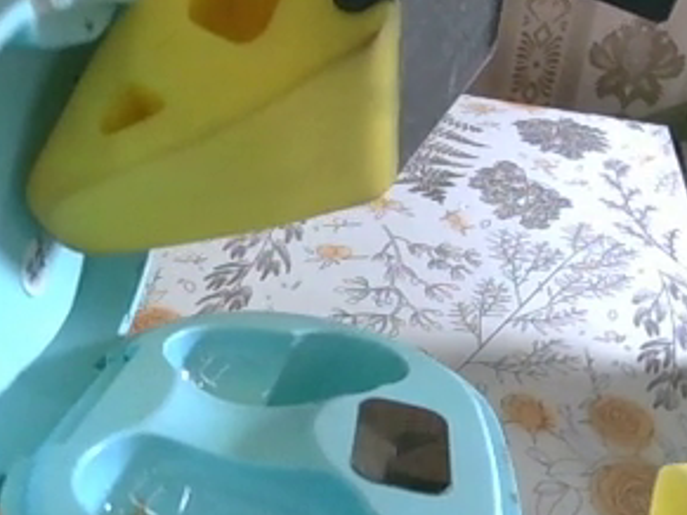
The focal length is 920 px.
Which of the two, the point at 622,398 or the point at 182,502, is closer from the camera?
the point at 182,502

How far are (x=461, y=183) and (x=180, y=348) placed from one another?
0.455 m

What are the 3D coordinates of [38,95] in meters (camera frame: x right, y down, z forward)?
(-0.027, -0.014, 0.081)

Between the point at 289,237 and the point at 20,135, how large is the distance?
396 mm

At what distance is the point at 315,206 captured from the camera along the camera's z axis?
98mm

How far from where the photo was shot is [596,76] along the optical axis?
676 mm

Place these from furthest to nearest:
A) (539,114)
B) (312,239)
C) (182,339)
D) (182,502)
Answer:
(539,114) → (312,239) → (182,339) → (182,502)

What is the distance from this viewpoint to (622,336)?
0.434 metres

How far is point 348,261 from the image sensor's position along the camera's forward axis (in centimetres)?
46.3

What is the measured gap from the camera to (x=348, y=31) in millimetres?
78

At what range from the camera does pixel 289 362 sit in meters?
0.099

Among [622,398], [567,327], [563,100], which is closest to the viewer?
[622,398]

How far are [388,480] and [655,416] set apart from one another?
13.54 inches

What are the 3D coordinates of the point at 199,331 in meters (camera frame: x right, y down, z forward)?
(-0.015, 0.008, 0.097)

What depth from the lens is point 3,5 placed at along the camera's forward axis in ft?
0.207

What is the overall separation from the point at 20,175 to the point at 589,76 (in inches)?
25.31

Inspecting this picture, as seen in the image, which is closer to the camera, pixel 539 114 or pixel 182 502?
pixel 182 502

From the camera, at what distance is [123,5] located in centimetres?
8.1

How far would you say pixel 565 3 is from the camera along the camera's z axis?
65.0 cm

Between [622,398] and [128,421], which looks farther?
[622,398]

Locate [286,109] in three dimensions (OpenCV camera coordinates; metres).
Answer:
(-0.005, -0.013, 0.081)

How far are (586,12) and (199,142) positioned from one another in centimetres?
62.3

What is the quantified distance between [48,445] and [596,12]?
2.100ft
